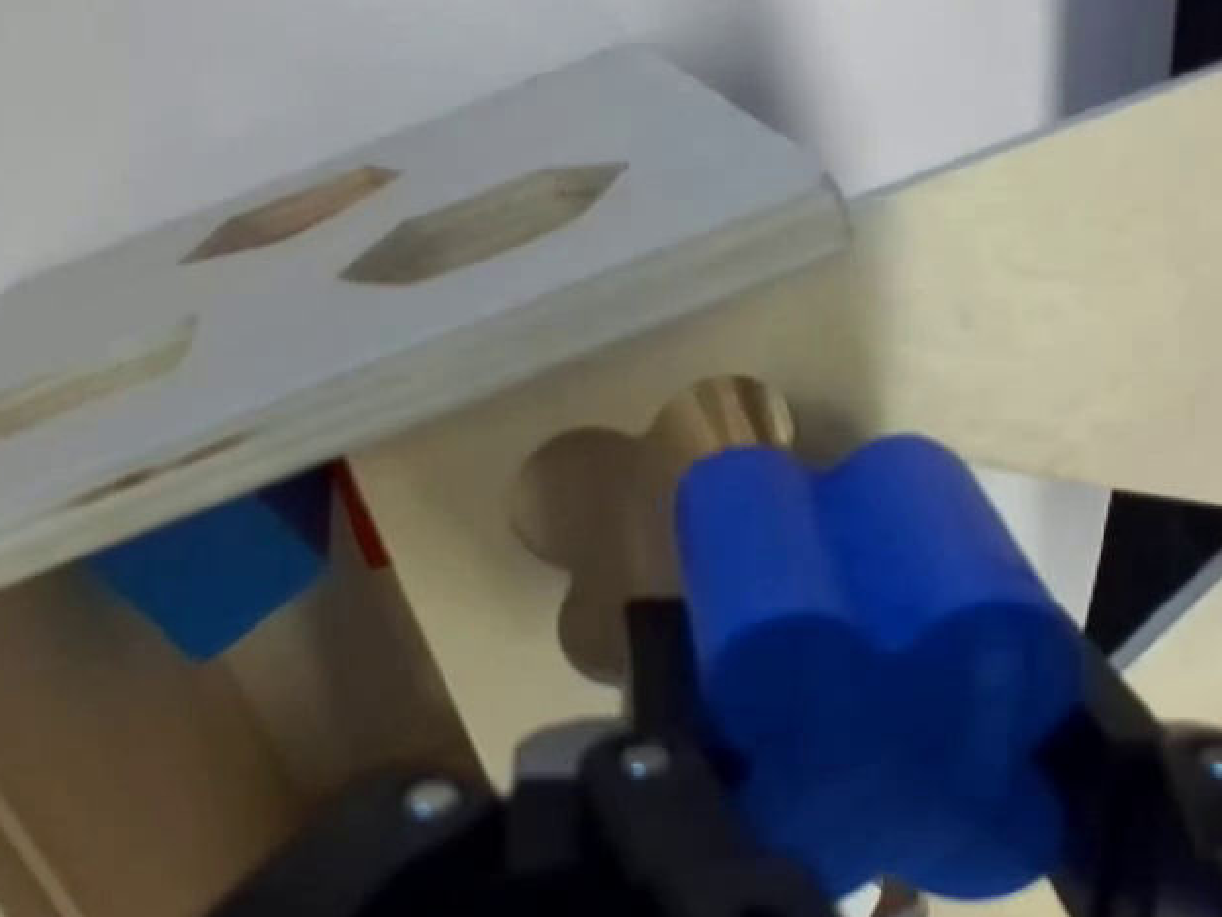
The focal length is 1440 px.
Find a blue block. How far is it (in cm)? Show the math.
Position in the image: (886, 639)
Endpoints: (702, 683), (1077, 658)
Apparent size = √((1077 - 702)² + (683 - 658)²) = 376 px
Real size ≈ 3.7 cm
Depth = focal length · real size / apparent size = 1440 · 3.7 / 376 = 14.2 cm
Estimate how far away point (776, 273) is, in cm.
16.7
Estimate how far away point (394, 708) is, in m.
0.332
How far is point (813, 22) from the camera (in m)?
0.292
